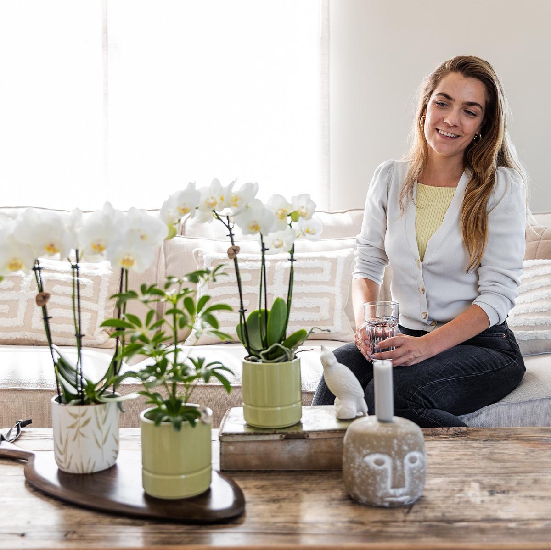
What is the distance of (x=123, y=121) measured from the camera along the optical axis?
3088 millimetres

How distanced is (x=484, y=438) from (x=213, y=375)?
2.09 feet

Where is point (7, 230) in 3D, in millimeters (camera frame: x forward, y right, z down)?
(869, -377, -63)

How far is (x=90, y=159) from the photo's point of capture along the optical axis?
3121 mm

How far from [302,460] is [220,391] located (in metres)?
0.78

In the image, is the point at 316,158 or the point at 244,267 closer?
the point at 244,267

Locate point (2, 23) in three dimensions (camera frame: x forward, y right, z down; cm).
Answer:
(310, -137, -127)

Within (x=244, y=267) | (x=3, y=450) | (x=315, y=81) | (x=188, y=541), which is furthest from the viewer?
(x=315, y=81)

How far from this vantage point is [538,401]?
5.70ft

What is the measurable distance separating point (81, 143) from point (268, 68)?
40.0 inches

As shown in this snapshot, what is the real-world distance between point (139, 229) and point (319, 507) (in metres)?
0.49

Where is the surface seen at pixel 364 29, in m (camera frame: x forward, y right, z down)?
(3.06, 0.44, -1.22)

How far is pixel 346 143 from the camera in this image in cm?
311

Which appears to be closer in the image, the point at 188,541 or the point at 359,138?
the point at 188,541

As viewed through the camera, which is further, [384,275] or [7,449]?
[384,275]

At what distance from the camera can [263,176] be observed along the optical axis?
310 centimetres

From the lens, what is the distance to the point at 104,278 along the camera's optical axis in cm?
235

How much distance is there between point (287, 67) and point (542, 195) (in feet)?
4.62

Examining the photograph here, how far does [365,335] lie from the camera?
1682 millimetres

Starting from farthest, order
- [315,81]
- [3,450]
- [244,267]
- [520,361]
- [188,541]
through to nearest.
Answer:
[315,81] → [244,267] → [520,361] → [3,450] → [188,541]

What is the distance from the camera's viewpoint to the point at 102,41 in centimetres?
306

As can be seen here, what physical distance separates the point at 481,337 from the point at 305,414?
809 millimetres

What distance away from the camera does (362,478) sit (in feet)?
2.97
